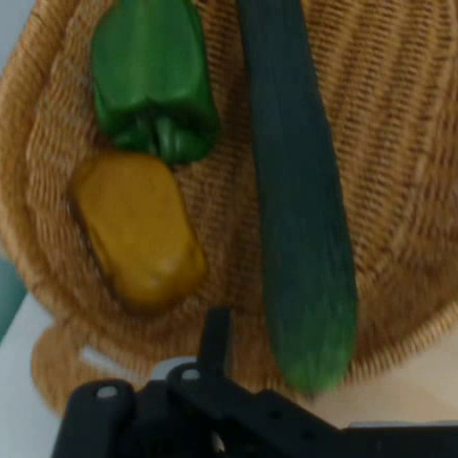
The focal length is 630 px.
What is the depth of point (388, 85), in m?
0.379
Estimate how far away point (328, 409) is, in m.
0.325
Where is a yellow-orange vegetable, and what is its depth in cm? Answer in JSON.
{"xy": [138, 232], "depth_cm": 30.6}
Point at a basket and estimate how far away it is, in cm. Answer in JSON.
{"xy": [435, 157], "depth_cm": 35.8}
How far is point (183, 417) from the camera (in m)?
0.132
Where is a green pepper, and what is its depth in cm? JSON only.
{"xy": [153, 79], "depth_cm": 32.1}
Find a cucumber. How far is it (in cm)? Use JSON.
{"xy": [298, 199], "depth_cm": 27.4}
